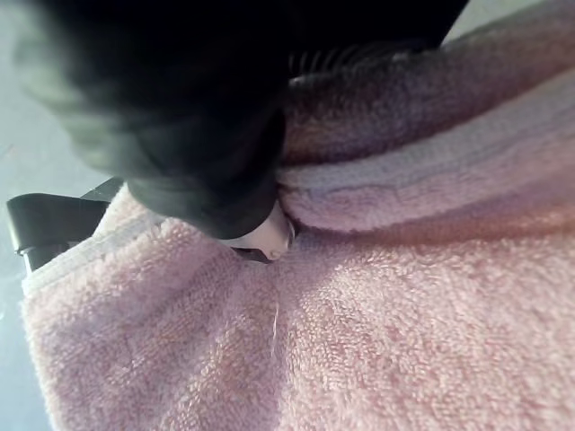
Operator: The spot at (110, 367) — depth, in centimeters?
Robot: The spot at (110, 367) sits about 9.1 cm away.
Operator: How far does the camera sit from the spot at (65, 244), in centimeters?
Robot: It's about 14.8 cm away.
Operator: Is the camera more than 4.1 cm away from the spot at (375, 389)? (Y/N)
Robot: Y
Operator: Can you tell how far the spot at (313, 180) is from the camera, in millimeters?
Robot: 92 mm.
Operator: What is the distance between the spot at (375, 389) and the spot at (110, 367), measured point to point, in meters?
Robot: Best guess: 0.087 m.
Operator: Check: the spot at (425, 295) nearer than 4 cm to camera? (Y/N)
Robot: N
